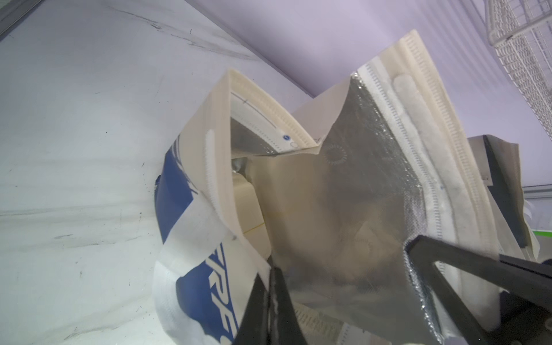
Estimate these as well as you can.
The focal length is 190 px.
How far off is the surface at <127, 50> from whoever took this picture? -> 31.2 cm, roughly.
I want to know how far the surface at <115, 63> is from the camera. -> The depth is 30.0 cm.
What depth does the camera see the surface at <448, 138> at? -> The camera is 11.3 cm from the surface at <448, 138>.
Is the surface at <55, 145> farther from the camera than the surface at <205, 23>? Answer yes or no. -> no
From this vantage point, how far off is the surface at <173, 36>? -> It's roughly 35.2 cm from the lens.
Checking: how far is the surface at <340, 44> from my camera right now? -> Roughly 39.7 cm from the viewpoint.
